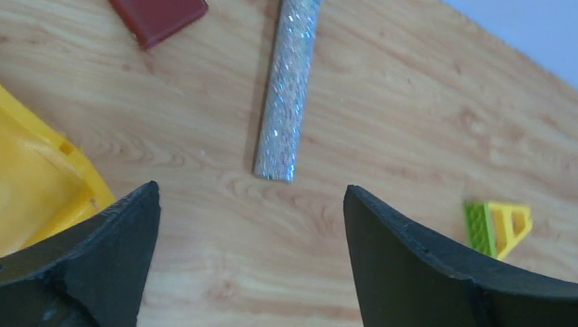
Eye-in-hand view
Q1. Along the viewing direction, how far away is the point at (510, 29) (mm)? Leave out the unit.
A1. 638

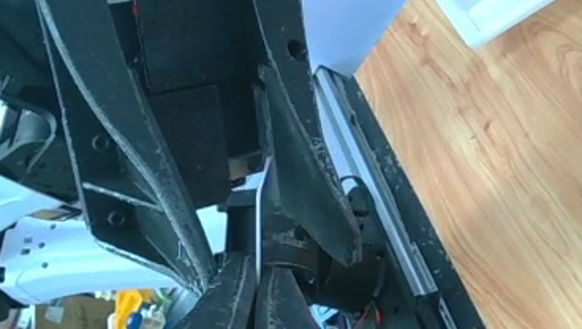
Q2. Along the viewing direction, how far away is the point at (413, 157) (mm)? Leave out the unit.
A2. 616

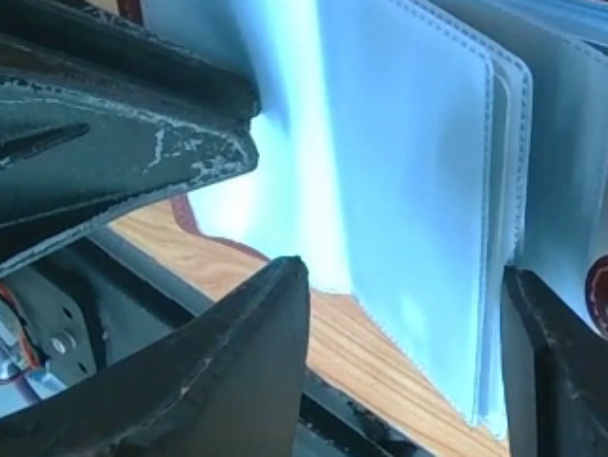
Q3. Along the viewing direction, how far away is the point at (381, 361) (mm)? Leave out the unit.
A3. 237

